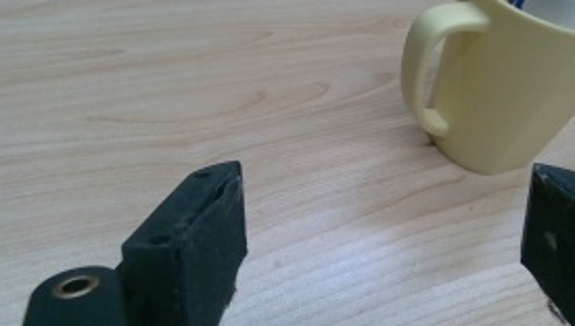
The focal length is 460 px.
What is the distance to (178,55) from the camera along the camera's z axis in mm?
303

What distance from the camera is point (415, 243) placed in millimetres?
223

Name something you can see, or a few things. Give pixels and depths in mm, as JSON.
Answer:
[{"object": "mug", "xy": [525, 74], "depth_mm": 196}]

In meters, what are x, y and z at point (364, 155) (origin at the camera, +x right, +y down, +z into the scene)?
(0.045, -0.004, 0.259)

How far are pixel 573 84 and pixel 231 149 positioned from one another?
0.175 m

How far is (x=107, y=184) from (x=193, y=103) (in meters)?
0.070

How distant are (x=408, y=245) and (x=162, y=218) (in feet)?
0.554

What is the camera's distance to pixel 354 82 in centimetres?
30.1

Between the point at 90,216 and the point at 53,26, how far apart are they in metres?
0.156

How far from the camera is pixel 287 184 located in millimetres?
241

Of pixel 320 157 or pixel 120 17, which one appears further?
pixel 120 17

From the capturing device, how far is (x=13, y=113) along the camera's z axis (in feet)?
0.849

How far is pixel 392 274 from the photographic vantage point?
0.211 m

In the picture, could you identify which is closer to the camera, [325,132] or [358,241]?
[358,241]

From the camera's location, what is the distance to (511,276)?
21.4 cm

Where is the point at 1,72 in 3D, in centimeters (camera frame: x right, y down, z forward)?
(-16.2, -5.2, 27.9)

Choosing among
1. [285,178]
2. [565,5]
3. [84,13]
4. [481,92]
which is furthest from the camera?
[84,13]

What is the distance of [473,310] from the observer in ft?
0.661
